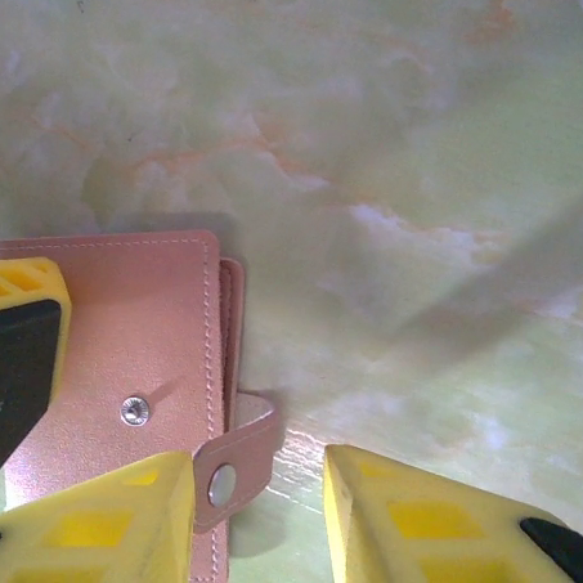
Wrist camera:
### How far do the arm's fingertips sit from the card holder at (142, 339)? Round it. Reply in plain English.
The Euclidean distance from the gripper fingertips to the card holder at (142, 339) is 7 centimetres.

